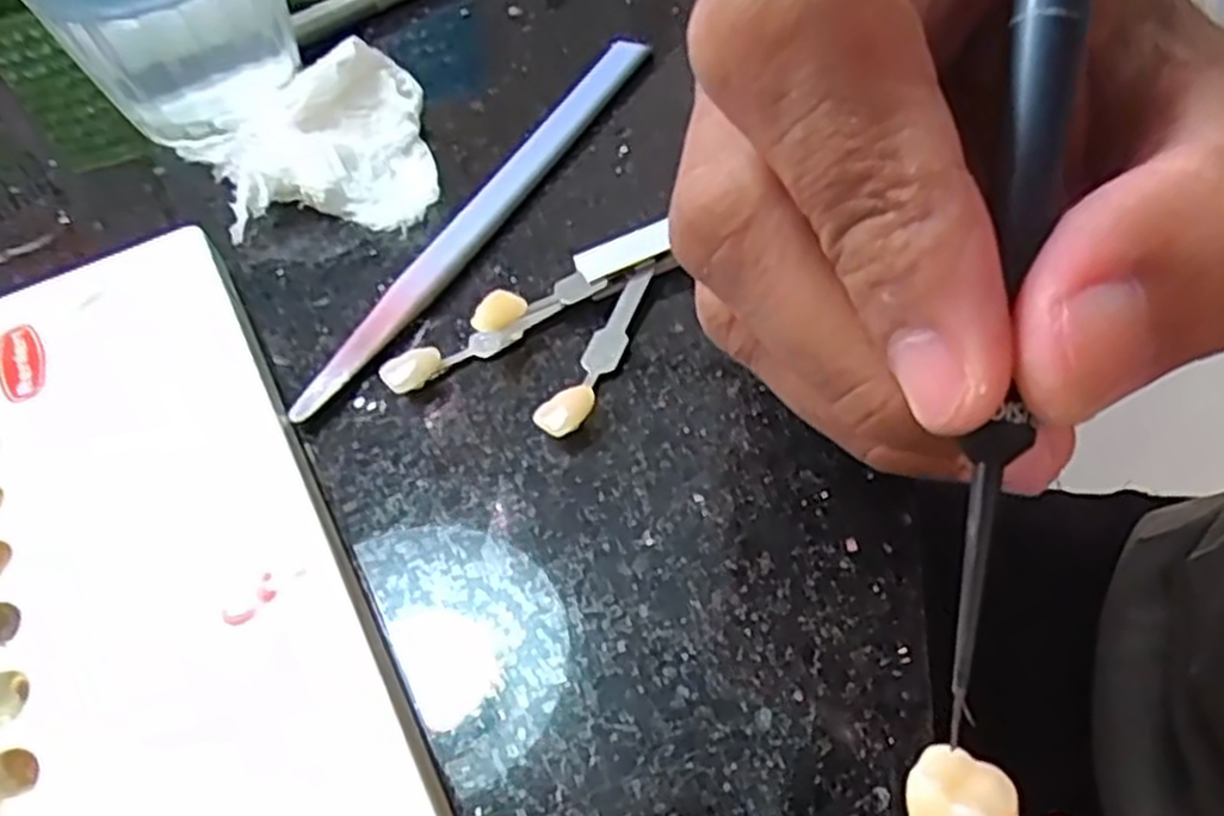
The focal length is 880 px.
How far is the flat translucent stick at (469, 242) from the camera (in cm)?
19.9
